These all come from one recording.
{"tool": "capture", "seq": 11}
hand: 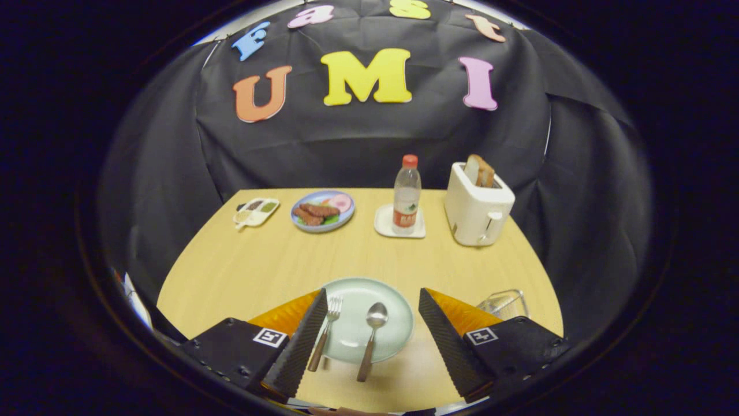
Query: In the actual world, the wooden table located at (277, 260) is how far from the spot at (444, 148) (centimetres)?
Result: ~75.0 centimetres
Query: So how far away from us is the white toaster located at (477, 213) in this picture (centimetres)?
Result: The camera is 36.9 centimetres from the white toaster located at (477, 213).
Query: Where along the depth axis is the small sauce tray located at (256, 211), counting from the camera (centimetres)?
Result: Looks like 55.7 centimetres.
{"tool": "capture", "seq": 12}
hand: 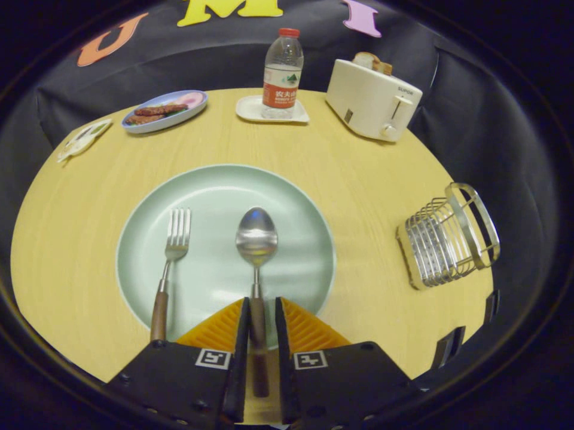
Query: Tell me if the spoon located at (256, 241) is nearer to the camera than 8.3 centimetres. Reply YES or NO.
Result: NO
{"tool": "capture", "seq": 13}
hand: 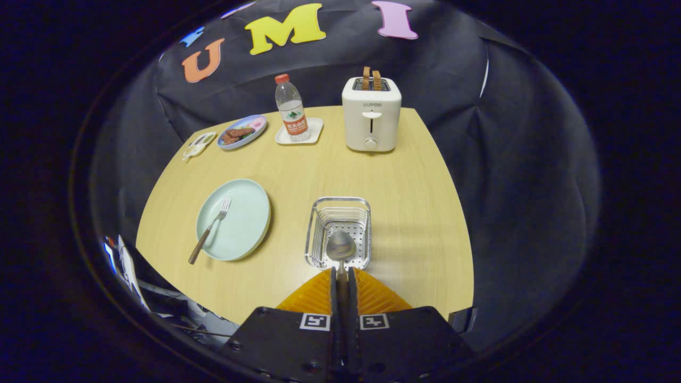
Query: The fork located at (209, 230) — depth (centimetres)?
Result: It's 28.1 centimetres away.
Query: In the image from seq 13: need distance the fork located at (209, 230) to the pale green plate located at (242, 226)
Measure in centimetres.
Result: My estimate is 8.8 centimetres.
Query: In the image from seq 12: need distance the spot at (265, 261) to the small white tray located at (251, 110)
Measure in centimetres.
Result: Just about 34.3 centimetres.
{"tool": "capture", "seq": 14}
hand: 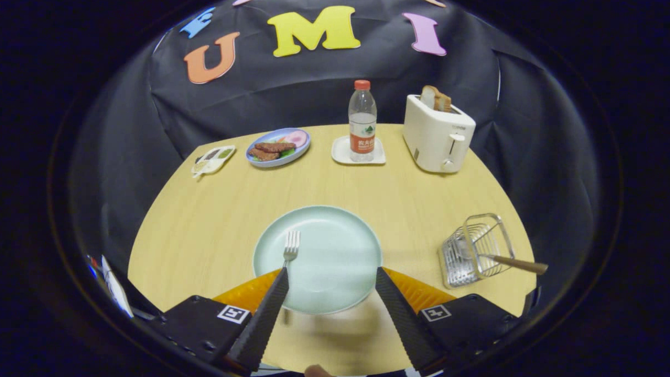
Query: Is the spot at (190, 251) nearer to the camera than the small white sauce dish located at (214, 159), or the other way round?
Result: The spot at (190, 251), it seems.
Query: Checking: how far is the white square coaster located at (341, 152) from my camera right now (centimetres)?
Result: 48.5 centimetres from the camera.
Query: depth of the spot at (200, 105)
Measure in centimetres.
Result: Maybe 57.7 centimetres.
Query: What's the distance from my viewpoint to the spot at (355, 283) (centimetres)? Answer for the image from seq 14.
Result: The depth is 23.2 centimetres.
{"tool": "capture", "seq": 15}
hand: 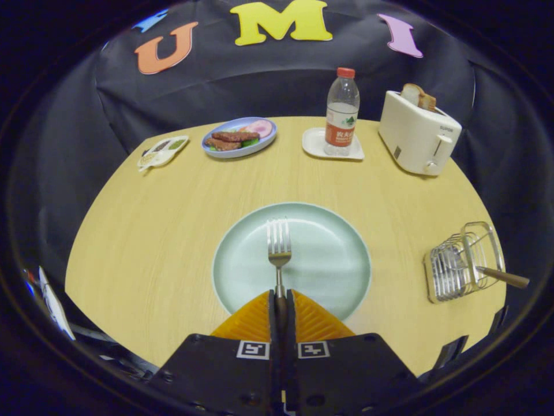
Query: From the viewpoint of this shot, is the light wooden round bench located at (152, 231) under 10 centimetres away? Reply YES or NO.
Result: NO
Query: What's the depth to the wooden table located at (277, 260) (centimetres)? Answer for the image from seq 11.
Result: 41.0 centimetres or so.
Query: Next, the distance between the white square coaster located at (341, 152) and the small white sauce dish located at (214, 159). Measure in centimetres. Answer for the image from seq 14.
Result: I'd say 44.1 centimetres.
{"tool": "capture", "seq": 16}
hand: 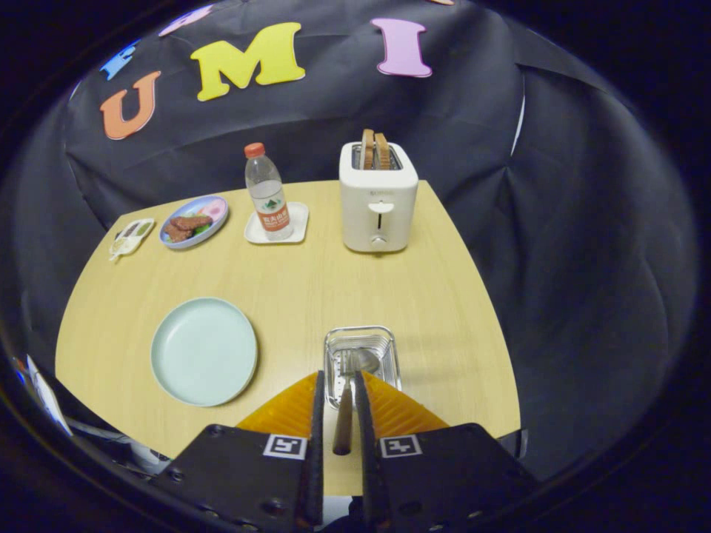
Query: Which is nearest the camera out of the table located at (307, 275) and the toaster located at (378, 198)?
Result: The toaster sits closer.
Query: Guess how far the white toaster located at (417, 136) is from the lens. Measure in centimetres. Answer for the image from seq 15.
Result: About 25.5 centimetres from the camera.
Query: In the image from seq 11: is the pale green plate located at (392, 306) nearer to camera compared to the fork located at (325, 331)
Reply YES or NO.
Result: NO
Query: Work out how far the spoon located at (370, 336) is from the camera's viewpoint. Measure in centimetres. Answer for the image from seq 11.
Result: Roughly 25.6 centimetres from the viewpoint.
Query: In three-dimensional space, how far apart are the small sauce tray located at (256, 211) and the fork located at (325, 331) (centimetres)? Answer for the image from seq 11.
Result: Looks like 51.0 centimetres.
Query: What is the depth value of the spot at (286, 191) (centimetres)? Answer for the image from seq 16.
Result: About 60.8 centimetres.
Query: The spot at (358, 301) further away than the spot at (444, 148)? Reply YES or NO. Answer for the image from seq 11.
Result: NO
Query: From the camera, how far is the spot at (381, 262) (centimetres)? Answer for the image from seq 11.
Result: I'd say 41.7 centimetres.
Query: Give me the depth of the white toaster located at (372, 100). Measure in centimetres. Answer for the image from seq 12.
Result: About 25.1 centimetres from the camera.
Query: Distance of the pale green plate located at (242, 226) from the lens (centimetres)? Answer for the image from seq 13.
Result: 30.9 centimetres or so.
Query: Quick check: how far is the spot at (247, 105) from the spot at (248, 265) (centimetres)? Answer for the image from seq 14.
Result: Around 73.5 centimetres.
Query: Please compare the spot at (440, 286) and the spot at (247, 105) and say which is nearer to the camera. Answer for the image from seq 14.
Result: the spot at (440, 286)
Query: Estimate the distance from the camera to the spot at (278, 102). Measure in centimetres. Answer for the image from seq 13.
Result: The depth is 32.9 centimetres.
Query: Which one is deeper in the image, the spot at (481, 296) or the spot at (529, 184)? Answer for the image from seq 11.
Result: The spot at (529, 184), it's more distant.
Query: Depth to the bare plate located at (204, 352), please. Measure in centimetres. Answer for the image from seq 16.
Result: Roughly 30.3 centimetres.
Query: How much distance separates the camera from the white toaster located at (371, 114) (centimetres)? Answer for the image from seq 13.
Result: 29.4 centimetres from the camera.
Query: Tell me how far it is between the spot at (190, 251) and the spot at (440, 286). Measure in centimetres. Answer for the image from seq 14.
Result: Estimated: 50.0 centimetres.
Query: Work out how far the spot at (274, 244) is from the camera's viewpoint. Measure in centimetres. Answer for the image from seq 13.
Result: I'd say 29.2 centimetres.
